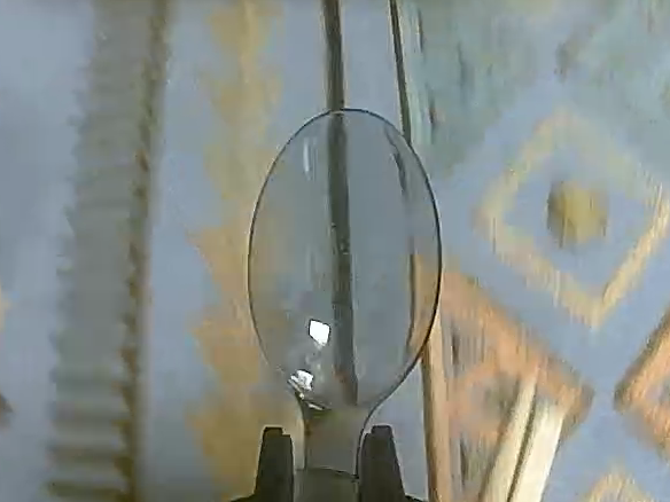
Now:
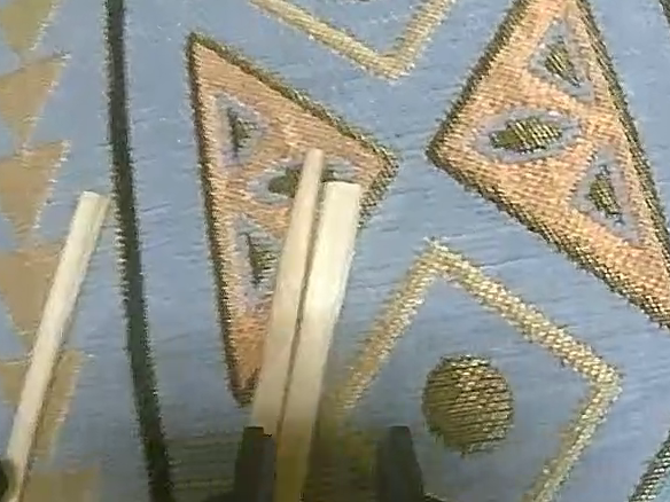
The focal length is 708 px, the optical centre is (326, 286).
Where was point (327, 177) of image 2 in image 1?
[536, 403]
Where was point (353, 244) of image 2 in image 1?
[551, 463]
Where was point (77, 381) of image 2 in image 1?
out of view
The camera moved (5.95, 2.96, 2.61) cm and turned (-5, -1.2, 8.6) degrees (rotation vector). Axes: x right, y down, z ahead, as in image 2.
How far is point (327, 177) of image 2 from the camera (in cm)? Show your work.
Match in image 1: (536, 403)
Lens distortion: too large to triangulate
Depth by eye ≈ 14.9 cm
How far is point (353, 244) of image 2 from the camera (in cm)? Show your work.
Match in image 1: (551, 463)
Lens distortion: too large to triangulate
Depth by eye ≈ 14.5 cm
